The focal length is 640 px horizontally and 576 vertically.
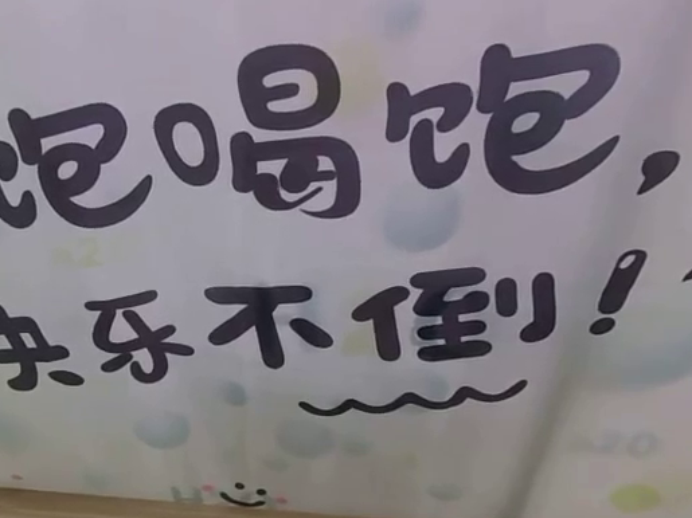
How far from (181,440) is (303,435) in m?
0.13

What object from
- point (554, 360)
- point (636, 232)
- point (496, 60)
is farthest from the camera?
point (554, 360)

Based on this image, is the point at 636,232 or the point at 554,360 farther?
the point at 554,360

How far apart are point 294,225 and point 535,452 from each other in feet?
1.21

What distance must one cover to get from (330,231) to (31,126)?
23.7 cm

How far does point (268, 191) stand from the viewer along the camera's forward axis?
494 mm

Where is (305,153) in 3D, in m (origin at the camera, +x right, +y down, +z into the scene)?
(-0.031, -0.083, 0.479)

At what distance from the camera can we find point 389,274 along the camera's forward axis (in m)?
0.53

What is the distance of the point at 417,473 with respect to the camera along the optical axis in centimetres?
67.0

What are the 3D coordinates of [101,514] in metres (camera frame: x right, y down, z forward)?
(-0.281, 0.327, 0.679)

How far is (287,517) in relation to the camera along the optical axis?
707 millimetres

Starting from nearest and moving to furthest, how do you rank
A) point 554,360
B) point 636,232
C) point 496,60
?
point 496,60 → point 636,232 → point 554,360

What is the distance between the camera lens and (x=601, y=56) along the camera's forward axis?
17.76 inches

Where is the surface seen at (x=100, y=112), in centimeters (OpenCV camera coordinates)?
(-17.6, -11.8, 45.9)

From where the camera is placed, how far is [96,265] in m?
0.51

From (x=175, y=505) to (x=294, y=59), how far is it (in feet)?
1.82

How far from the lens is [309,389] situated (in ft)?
1.98

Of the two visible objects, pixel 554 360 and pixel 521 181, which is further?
pixel 554 360

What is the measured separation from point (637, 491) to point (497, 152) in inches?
17.83

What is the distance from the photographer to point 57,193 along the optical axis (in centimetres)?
47.4

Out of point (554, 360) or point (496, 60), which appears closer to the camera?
point (496, 60)

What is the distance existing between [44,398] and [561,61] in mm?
537

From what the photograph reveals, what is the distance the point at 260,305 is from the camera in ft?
1.79
